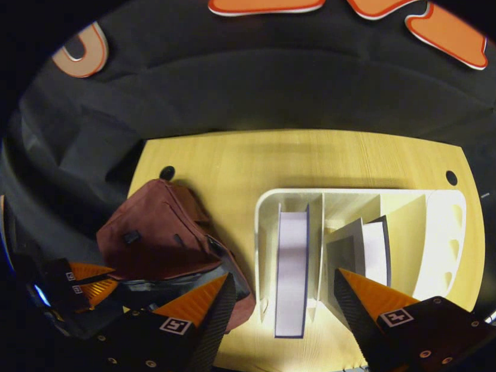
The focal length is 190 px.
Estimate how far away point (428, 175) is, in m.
0.421
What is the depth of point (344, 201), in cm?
27.3
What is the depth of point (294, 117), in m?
0.399
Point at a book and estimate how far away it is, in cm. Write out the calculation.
Position in the image: (291, 262)
Edge pixels: (276, 271), (308, 272)
Apparent size = √((308 − 276)² + (272 − 271)²) = 32 px
Physical size ≈ 2.9 cm
Distance = focal length × physical size / apparent size = 190 × 2.9 / 32 = 17.2 cm
